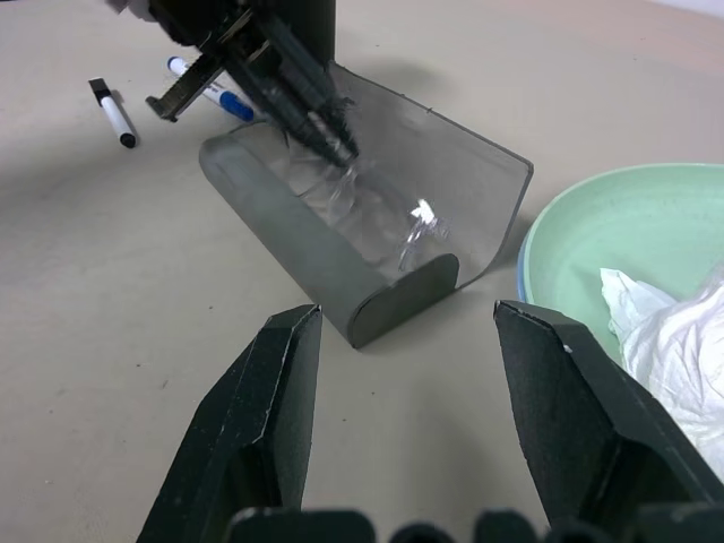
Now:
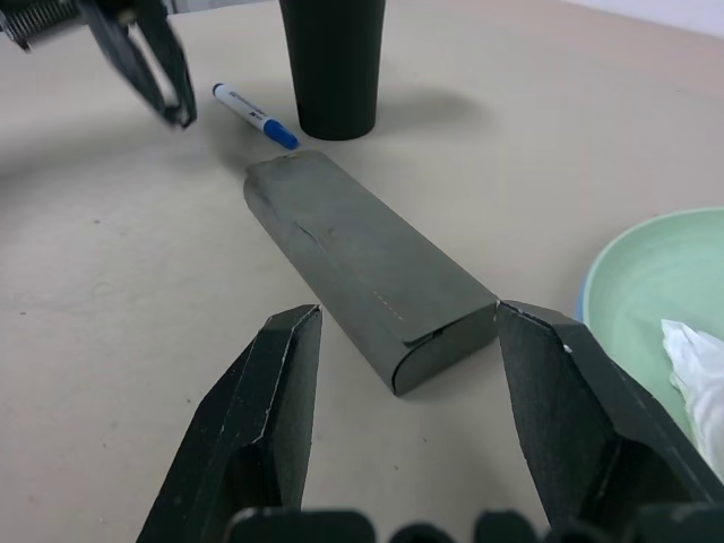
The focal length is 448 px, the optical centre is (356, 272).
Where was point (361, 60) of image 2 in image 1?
[315, 28]
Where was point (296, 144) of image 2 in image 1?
[252, 115]
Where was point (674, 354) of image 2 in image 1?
[612, 301]
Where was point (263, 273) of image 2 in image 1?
[221, 240]
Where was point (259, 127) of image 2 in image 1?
[215, 99]
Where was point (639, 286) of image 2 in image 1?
[583, 241]
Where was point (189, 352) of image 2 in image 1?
[147, 317]
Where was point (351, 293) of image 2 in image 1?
[308, 253]
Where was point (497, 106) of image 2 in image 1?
[452, 78]
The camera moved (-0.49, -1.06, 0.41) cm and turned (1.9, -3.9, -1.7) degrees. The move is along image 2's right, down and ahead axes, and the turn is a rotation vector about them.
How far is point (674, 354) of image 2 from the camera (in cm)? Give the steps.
In image 1: (612, 301)
Lens distortion: small
Without the rotation = (612, 301) rotated by (-1.9, 3.9, 1.7) degrees = (654, 326)
Parallax in y = 326 - 354 = -28 px
Pixels from centre = 326 - 272 = 54 px
Depth = (focal length · move down - pixels from centre · move ahead) / parallax = (448 · (-1.06) - 54 · 0.41) / (-28) = (-474.88 - 22.14) / (-28) = -497.02 / (-28) = 17.8 cm
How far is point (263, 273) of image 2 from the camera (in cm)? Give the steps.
In image 1: (221, 240)
Lens distortion: small
Without the rotation = (221, 240) rotated by (-1.9, 3.9, 1.7) degrees = (255, 252)
Parallax in y = 252 - 273 = -21 px
Pixels from centre = 252 - 272 = -20 px
Depth = (focal length · move down - pixels from centre · move ahead) / parallax = (448 · (-1.06) - (-20) · 0.41) / (-21) = (-474.88 - (-8.2)) / (-21) = -466.68 / (-21) = 22.2 cm
